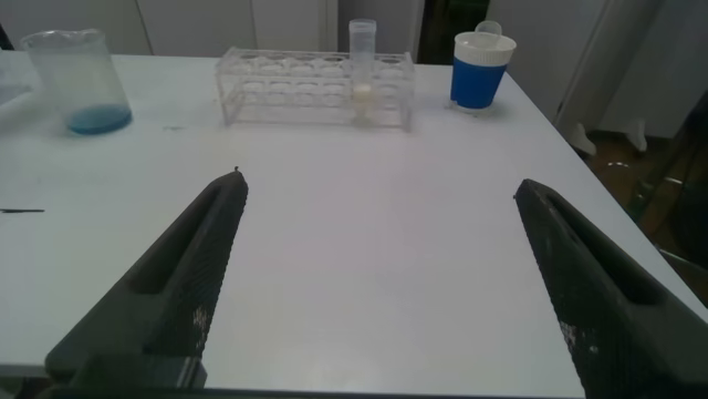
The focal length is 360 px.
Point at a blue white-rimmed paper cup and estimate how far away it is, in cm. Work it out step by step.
Location: (480, 61)
Opposite edges: (480, 108), (486, 32)
Size in the image = √((486 - 480)² + (108 - 32)²) = 76 px
Real size ≈ 9.6 cm
Distance from the camera = focal length · real size / size in the image = 360 · 9.6 / 76 = 45.5 cm
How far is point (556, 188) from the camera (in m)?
0.37
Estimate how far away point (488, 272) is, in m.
0.29
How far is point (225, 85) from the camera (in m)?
0.45
